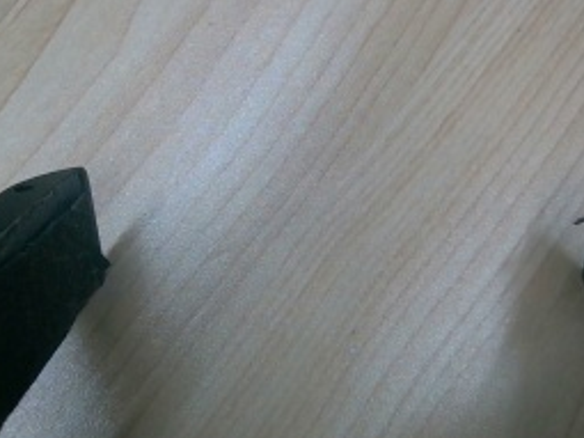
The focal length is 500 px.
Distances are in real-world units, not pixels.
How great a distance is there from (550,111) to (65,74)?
0.109 metres

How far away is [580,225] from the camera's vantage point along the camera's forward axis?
98 millimetres

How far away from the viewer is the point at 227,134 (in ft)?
0.348

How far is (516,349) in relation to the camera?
9.0 cm

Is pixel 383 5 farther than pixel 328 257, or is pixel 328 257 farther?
pixel 383 5

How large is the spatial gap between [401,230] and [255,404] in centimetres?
4.2

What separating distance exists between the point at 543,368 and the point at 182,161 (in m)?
0.080

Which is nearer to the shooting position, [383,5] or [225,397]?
[225,397]

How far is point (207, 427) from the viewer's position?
0.087 metres

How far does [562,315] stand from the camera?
0.300 ft

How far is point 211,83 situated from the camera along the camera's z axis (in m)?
0.111

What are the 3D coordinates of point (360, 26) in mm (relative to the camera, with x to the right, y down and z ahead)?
(16, -46, 116)

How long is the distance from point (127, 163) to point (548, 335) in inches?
3.50

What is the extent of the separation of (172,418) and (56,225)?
0.127 ft

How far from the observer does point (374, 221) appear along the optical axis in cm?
9.9

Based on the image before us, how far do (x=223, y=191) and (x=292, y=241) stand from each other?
0.018 meters

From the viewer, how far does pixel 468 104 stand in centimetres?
10.8

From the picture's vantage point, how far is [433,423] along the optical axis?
86 mm

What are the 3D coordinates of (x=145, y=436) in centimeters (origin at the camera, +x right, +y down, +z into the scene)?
(-2.5, 3.7, 8.6)

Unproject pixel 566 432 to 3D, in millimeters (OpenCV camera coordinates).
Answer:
(47, 37, 85)

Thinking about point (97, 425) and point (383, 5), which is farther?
point (383, 5)
